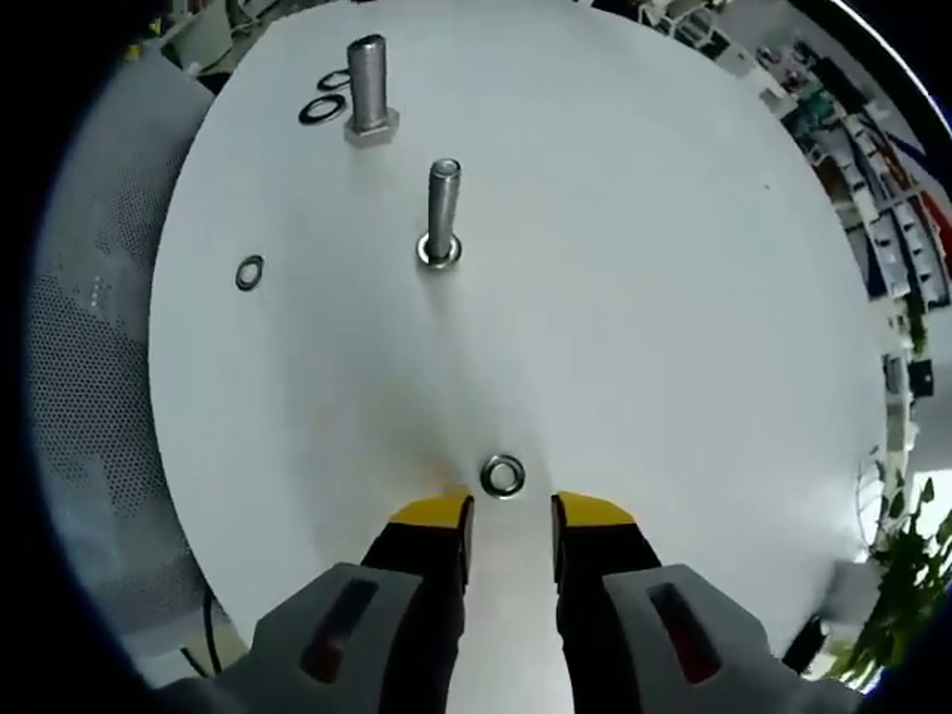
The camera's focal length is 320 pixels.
Q1. Ignore everything else; how wide is the small silver metal washer?
A1. Just about 0.020 metres.

Q2. depth from camera for the round white desk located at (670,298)
A2. Its depth is about 0.164 metres.

Q3. Estimate the distance between the camera and the thin silver threaded stud.
A3. Depth: 0.101 metres.

